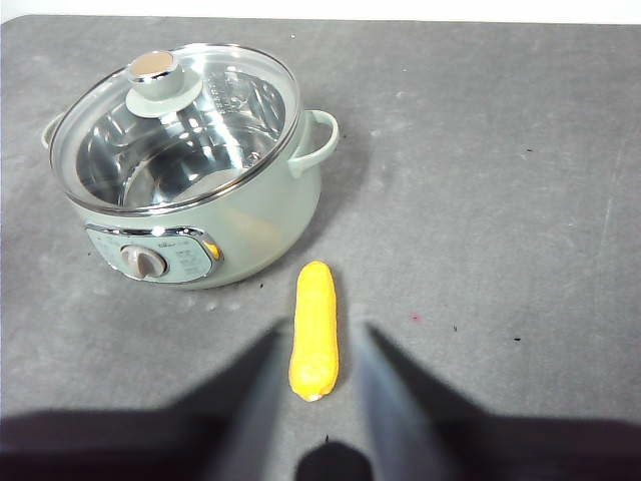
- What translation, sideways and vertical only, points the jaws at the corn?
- left by 10 mm, down by 141 mm
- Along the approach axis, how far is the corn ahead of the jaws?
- approx. 220 mm
